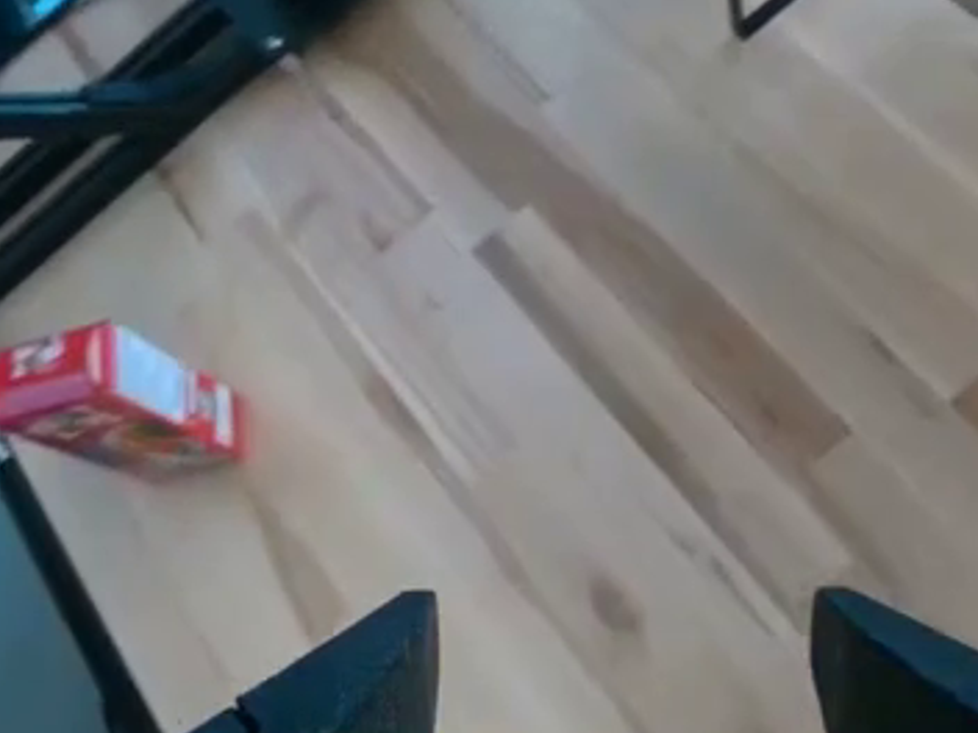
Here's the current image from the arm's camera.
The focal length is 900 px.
Fingertips: closer than 60 centimetres to the fallen red box at 112,401? Yes or no? Yes.
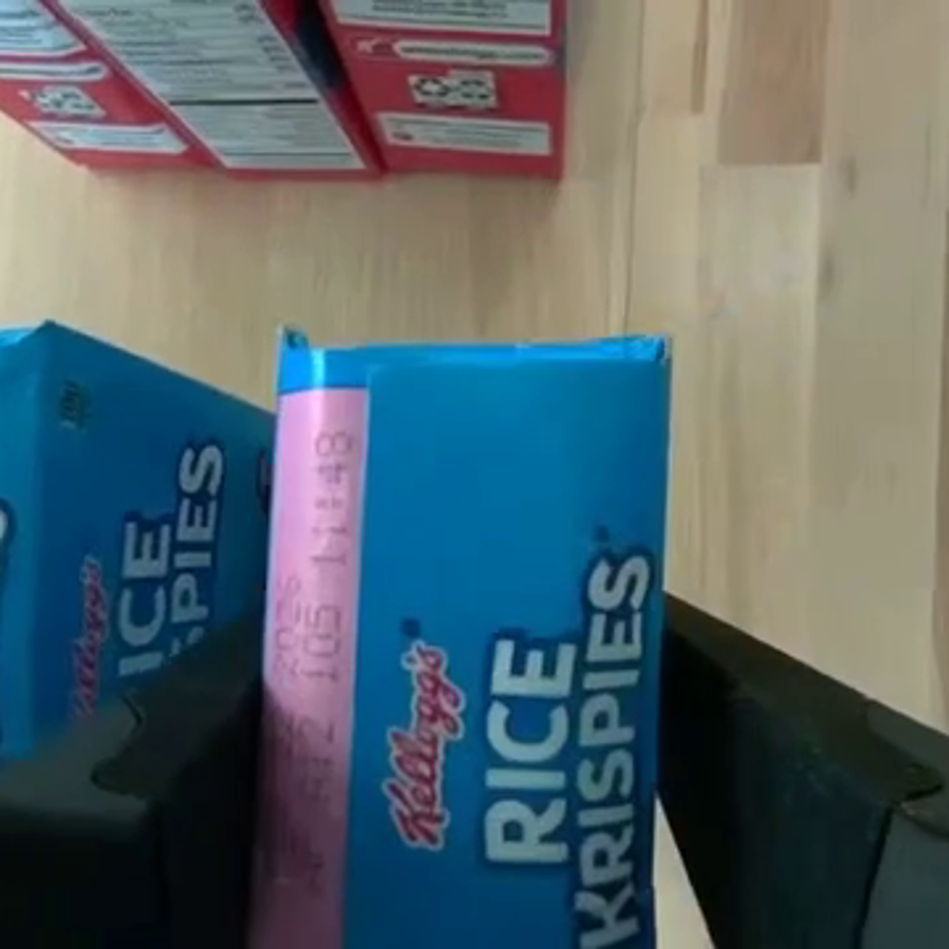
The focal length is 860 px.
Fingertips: closer than 1.5 centimetres to the blue rectangular cardboard cereal box at 470,657? Yes or no? No.
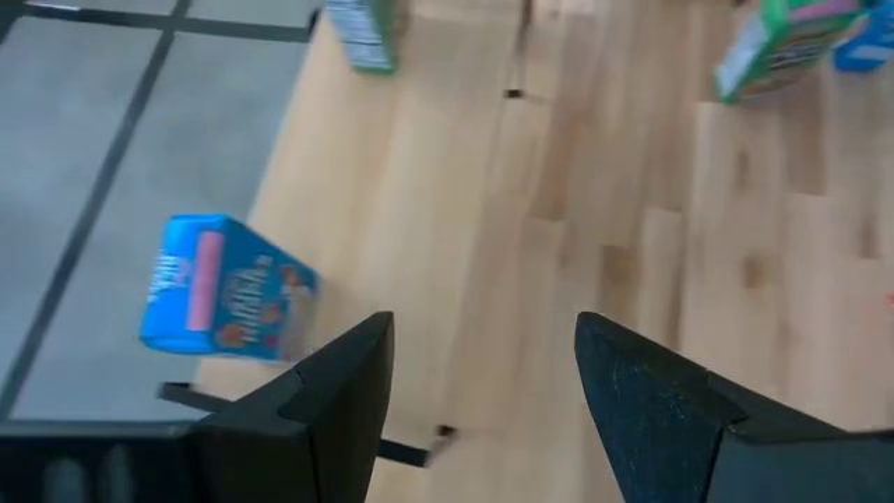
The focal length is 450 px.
Fingertips: closer than 8 centimetres to the blue box at 224,285? Yes or no? No.
